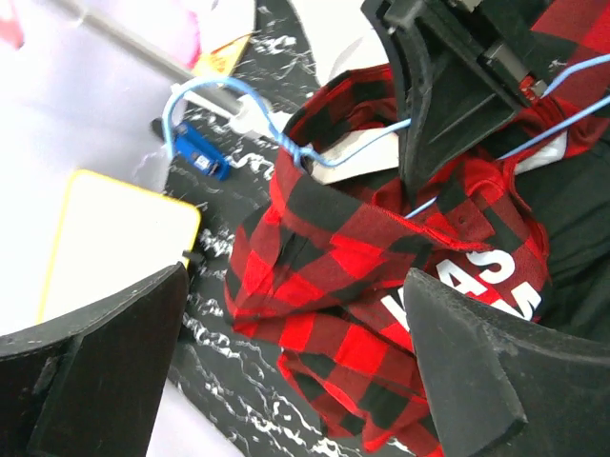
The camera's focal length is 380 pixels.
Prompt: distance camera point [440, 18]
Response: 0.173 m.

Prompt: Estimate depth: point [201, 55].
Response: 0.602 m.

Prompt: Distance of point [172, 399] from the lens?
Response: 0.607 m.

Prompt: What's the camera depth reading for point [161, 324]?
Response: 0.126 m.

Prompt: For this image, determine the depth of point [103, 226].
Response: 0.575 m.

